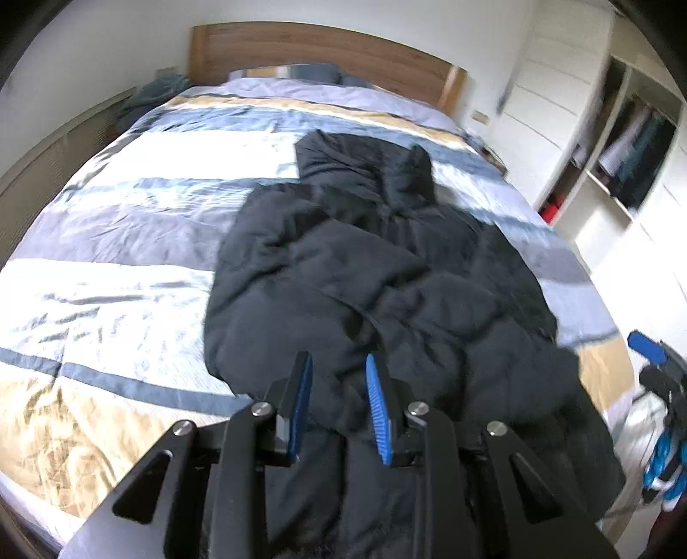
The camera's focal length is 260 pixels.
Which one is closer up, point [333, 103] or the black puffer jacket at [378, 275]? the black puffer jacket at [378, 275]
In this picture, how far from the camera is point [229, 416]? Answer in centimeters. 22.2 cm
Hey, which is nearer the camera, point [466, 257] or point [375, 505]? point [375, 505]
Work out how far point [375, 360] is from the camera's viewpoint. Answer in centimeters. 10.7 cm
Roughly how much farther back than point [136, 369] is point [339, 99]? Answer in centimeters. 88.8 cm
